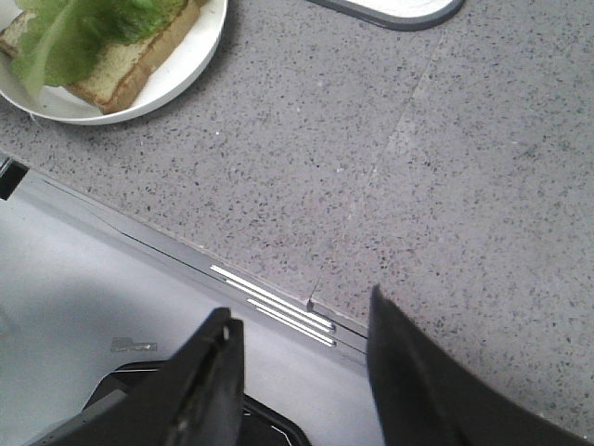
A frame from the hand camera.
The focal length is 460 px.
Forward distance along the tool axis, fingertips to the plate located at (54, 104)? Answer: About 23.7 cm along the axis.
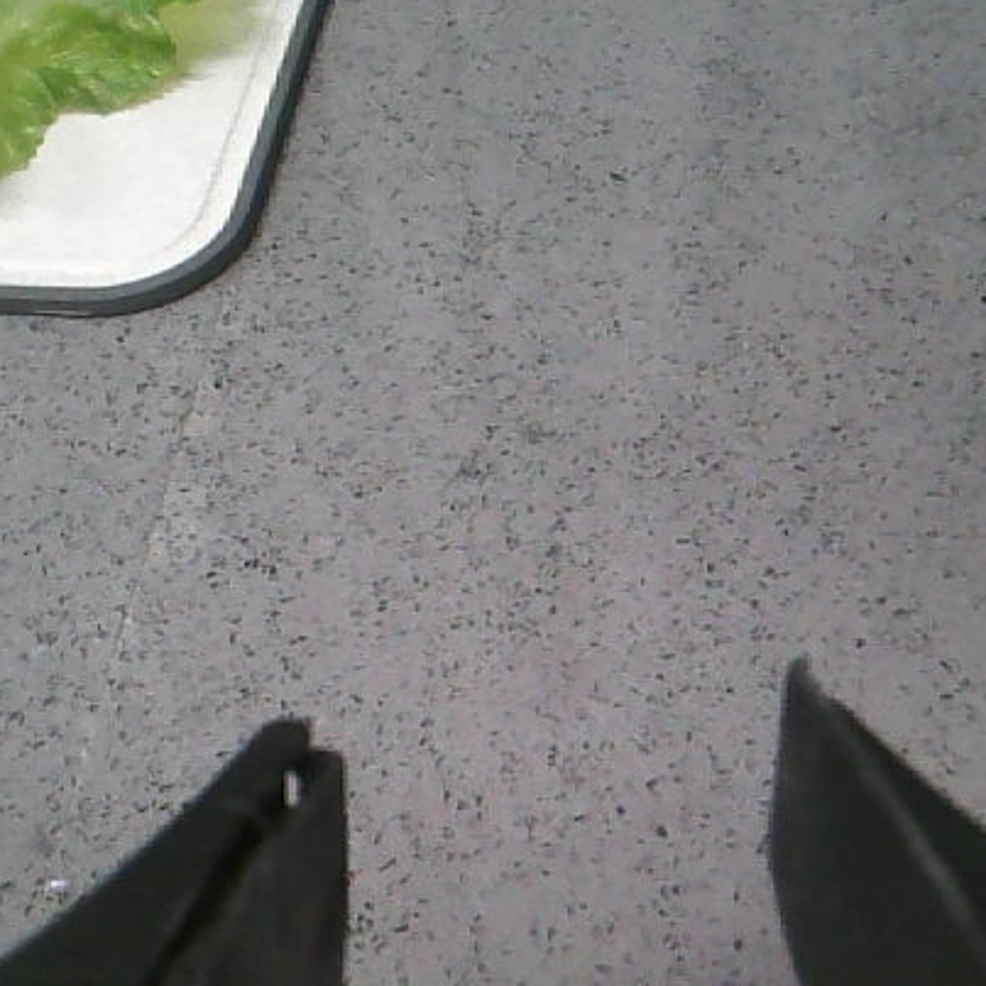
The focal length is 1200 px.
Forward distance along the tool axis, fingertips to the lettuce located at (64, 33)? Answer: About 35.7 cm along the axis.
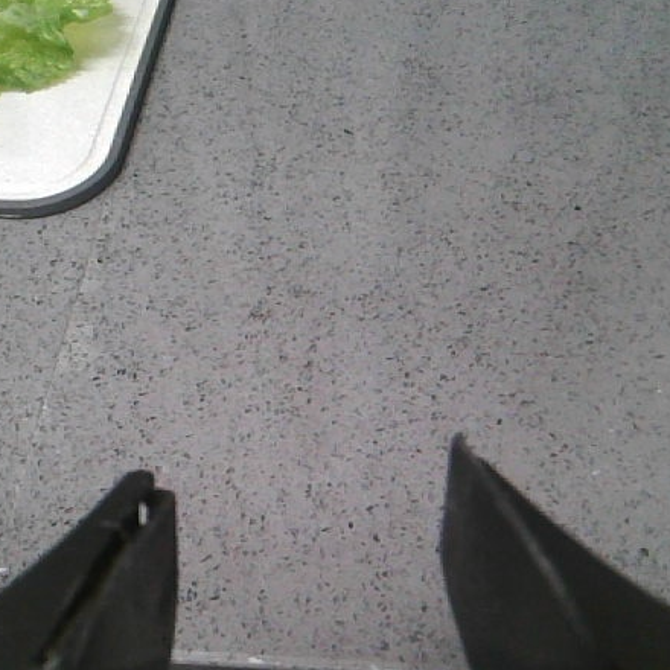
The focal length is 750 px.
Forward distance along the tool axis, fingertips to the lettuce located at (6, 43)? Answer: About 35.7 cm along the axis.
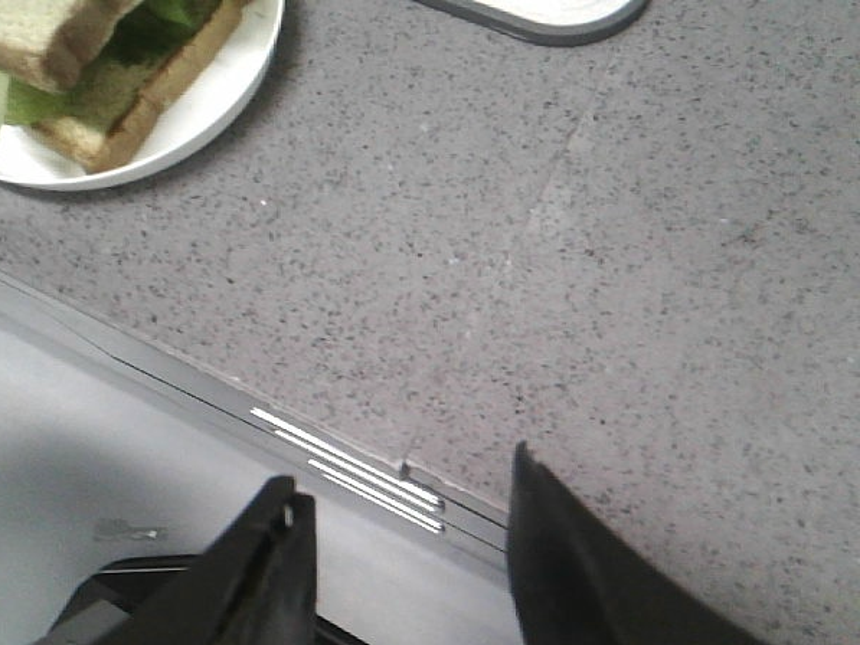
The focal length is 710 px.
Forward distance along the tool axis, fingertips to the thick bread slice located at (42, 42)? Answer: About 18.4 cm along the axis.
